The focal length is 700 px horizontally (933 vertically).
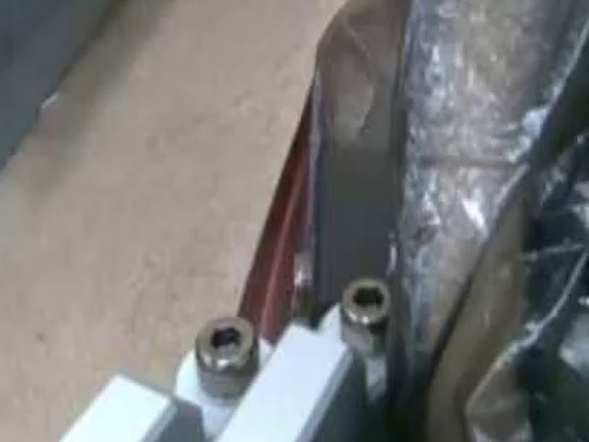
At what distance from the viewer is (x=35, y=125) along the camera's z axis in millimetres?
749

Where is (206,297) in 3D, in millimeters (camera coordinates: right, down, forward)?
(-71, 47, 602)

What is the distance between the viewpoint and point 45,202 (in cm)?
68.0

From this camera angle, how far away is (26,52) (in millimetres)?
684

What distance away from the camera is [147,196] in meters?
0.676

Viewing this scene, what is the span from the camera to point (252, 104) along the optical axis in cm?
74.7

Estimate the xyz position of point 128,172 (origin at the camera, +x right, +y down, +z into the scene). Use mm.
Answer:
(-159, -36, 697)

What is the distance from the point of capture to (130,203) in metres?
0.672

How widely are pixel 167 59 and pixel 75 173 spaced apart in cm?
16.0

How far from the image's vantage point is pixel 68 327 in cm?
59.2

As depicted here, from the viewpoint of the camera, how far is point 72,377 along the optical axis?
563 mm

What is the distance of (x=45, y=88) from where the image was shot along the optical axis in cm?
75.2

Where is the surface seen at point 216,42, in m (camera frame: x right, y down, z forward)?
(-0.089, -0.156, 0.822)
